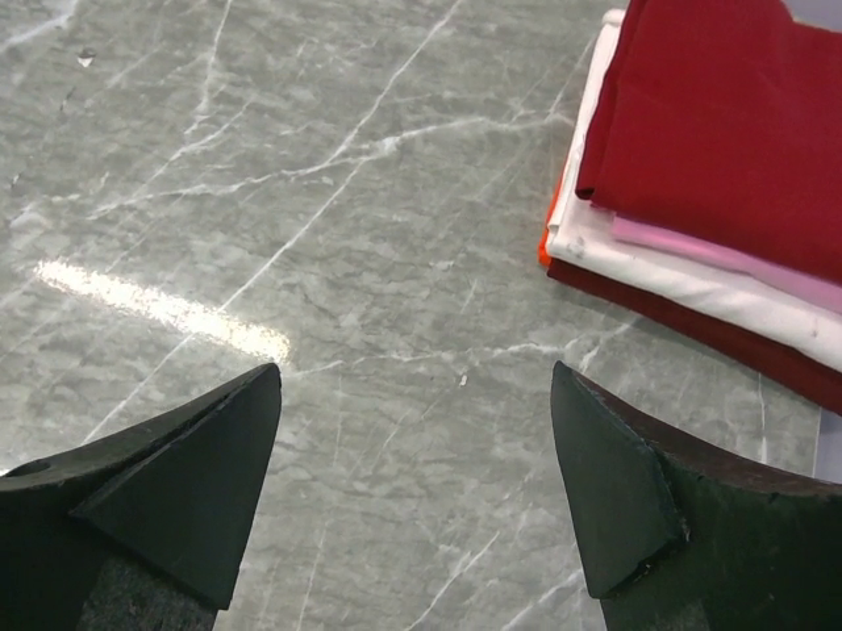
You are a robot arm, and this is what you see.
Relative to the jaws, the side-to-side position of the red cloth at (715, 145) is sixteen centimetres right.
